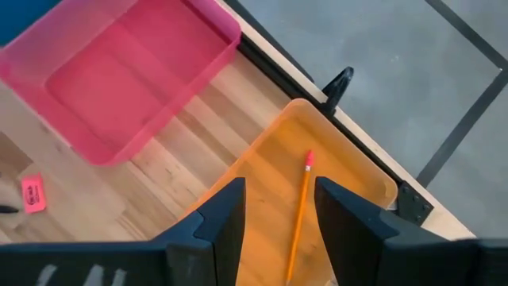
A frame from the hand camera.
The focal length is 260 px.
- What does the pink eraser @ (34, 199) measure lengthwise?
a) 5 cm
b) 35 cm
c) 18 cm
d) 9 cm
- a)
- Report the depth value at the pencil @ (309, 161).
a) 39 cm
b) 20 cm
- a)
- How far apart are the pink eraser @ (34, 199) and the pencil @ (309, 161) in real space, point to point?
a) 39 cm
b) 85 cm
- a)
